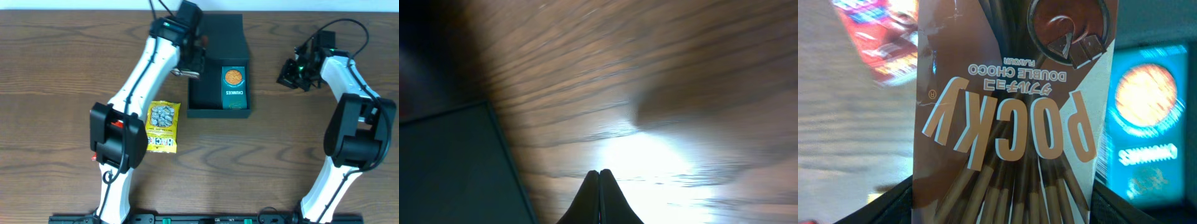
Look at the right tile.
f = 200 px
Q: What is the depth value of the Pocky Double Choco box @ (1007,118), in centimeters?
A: 7 centimeters from the camera.
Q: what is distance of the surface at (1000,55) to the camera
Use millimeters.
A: 69 millimeters, roughly.
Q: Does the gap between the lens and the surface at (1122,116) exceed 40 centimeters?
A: no
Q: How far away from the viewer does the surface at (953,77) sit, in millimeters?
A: The surface at (953,77) sits about 69 millimeters away.
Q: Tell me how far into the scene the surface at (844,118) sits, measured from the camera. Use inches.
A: Roughly 8 inches from the viewpoint.
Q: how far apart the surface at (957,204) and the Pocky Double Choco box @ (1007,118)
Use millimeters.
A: Best guess: 35 millimeters.
